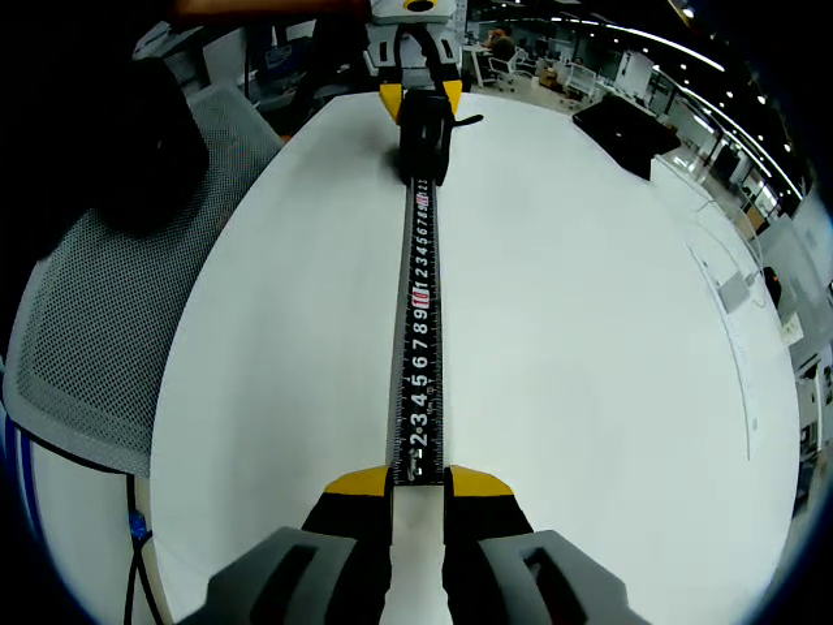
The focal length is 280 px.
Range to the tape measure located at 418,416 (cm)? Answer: 13.0
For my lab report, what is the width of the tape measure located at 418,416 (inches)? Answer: 0.9
